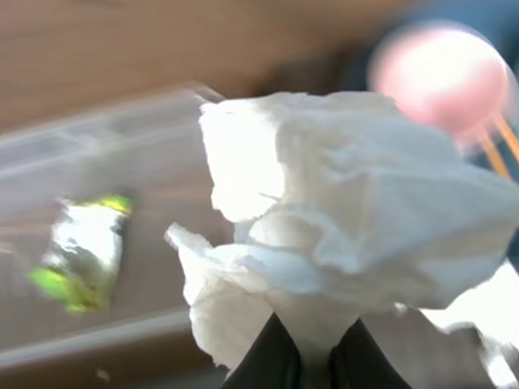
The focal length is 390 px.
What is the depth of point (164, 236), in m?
0.310
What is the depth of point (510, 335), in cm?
25.8
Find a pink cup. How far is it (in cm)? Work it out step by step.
Position in the image: (439, 68)
Edge pixels: (390, 36), (499, 117)
Span in the image = sqrt((499 - 390)^2 + (117 - 36)^2) = 136 px
True span ≈ 7.9 cm
Depth = focal length * true span / span in the image = 390 * 7.9 / 136 = 22.7 cm
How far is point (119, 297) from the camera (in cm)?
30.0
